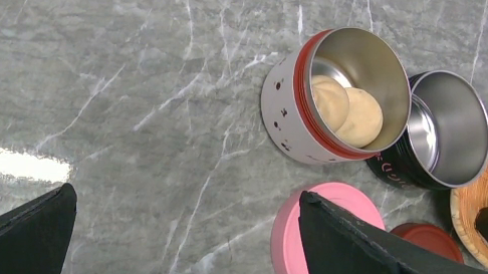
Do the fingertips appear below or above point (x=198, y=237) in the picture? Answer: above
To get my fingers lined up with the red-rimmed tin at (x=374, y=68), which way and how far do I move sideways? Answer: right 16.4 centimetres
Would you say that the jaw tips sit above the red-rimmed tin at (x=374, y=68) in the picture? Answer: no
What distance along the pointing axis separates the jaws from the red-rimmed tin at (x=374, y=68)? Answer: approximately 21.2 centimetres
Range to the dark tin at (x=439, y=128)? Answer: approximately 44.4 centimetres
